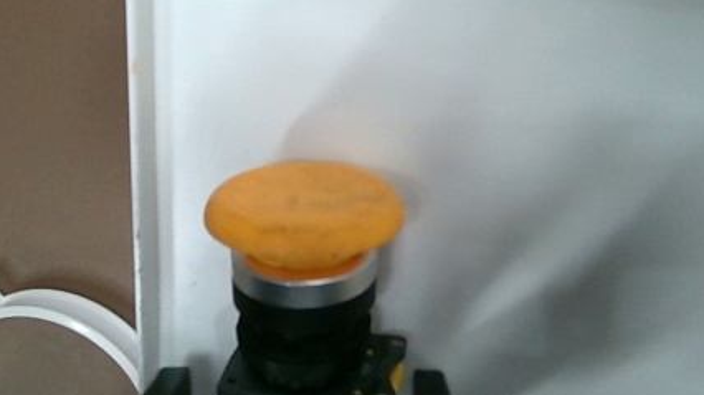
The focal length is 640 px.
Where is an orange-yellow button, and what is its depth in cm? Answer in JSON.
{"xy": [296, 214], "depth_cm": 13.2}
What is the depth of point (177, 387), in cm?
14.9
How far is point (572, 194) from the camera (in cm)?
14.2
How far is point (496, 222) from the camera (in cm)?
14.9
